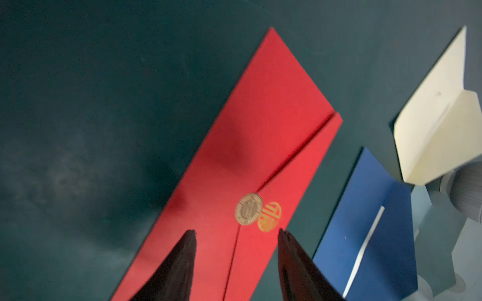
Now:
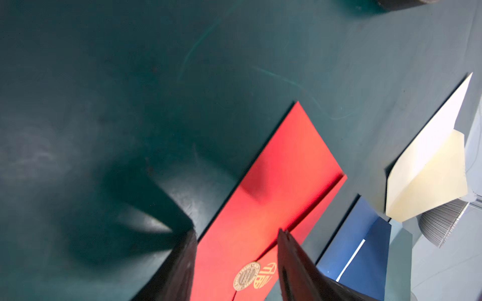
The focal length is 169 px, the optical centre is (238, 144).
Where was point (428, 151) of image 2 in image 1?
[438, 110]
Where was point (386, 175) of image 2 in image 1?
[391, 130]
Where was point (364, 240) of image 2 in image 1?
[382, 208]
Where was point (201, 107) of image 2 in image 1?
[183, 20]
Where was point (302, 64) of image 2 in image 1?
out of view
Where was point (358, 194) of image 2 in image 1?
[361, 146]
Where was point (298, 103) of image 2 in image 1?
[273, 29]
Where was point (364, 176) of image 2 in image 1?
[363, 125]
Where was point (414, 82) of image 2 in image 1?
[396, 27]
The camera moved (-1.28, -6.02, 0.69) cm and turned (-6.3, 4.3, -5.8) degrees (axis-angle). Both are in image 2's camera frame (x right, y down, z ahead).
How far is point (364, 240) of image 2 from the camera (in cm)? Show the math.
Match in image 1: (382, 208)
Lens distortion: small, but non-square pixels can throw off triangulation
Depth by eye ~ 26.0 cm
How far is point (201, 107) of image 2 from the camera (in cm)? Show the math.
Match in image 1: (183, 20)
Lens distortion: small, but non-square pixels can throw off triangulation
Depth by eye ~ 7.5 cm
